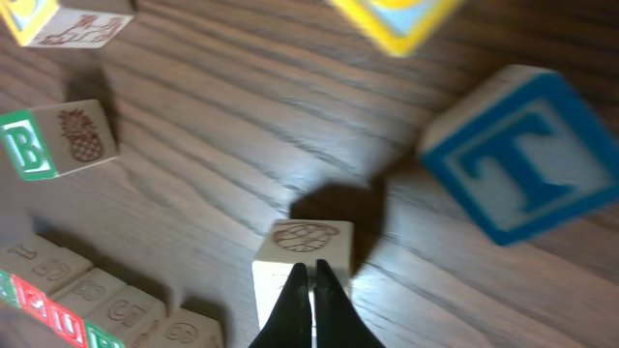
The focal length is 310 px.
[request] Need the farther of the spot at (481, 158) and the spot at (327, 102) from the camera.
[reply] the spot at (327, 102)
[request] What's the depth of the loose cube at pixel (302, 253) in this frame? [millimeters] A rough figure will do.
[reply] 106 mm
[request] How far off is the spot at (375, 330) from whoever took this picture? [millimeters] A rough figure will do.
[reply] 135 mm
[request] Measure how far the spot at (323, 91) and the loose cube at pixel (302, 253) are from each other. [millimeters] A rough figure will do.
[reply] 56 mm
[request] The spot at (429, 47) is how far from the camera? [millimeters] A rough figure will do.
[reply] 92 mm
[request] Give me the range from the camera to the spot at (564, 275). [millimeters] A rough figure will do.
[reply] 99 mm
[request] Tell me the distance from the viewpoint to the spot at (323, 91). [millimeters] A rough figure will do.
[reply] 109 mm
